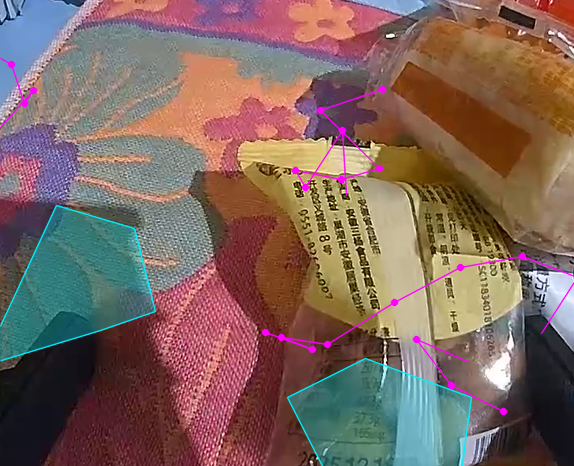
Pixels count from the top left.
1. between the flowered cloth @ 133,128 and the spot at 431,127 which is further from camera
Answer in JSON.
{"value": "flowered cloth @ 133,128"}
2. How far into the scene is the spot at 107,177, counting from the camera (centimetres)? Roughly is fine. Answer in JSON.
{"value_cm": 13}
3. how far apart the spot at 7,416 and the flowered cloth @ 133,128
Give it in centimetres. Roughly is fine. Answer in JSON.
{"value_cm": 9}
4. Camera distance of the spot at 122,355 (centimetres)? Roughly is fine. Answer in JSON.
{"value_cm": 10}
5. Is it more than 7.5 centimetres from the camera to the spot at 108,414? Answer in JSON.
{"value": true}
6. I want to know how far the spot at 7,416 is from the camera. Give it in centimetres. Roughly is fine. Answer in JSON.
{"value_cm": 7}
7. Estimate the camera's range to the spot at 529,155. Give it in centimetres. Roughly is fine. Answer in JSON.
{"value_cm": 8}
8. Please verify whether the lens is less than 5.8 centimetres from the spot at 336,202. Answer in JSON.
{"value": false}
